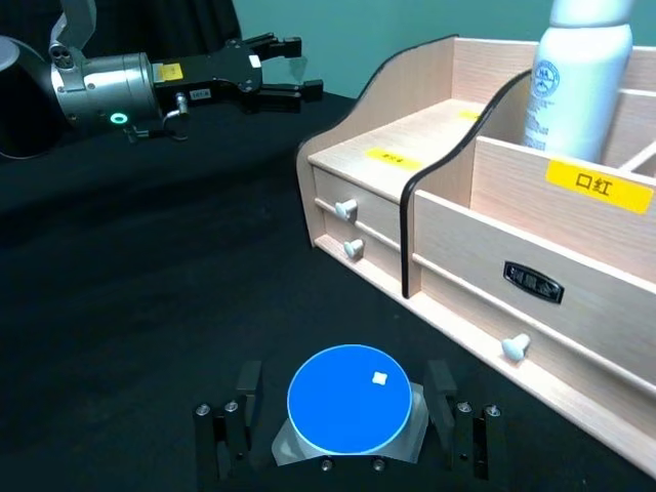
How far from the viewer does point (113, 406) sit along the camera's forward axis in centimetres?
25.1

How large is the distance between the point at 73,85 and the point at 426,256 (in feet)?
1.021

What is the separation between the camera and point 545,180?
0.747 ft

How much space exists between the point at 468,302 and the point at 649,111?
147 millimetres

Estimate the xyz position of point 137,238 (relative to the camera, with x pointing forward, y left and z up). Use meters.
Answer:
(0.415, 0.193, 0.008)

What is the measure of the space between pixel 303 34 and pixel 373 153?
56.4 centimetres

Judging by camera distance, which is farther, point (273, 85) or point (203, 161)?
point (203, 161)

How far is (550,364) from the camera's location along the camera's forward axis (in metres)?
0.217

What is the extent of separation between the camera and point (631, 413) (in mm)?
189

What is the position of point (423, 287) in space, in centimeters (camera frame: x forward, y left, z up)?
(28.2, -6.9, -2.9)

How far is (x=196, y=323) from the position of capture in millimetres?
301

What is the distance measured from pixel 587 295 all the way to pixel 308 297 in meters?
0.185

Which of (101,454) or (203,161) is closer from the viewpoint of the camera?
(101,454)

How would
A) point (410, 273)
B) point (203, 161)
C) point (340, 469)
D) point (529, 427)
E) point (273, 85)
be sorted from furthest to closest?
1. point (203, 161)
2. point (273, 85)
3. point (410, 273)
4. point (529, 427)
5. point (340, 469)

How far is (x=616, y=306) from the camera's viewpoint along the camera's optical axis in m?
0.167

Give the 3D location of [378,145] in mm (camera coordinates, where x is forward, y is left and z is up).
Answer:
(319, -42, 80)

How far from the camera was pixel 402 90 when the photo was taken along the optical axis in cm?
34.9

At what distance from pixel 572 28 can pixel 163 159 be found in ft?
1.734

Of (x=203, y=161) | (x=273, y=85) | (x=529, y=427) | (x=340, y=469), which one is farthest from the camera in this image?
(x=203, y=161)

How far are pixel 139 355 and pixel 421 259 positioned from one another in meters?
0.206

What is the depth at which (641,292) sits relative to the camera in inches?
6.14

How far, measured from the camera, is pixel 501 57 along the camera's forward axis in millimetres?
332

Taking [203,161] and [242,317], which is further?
[203,161]
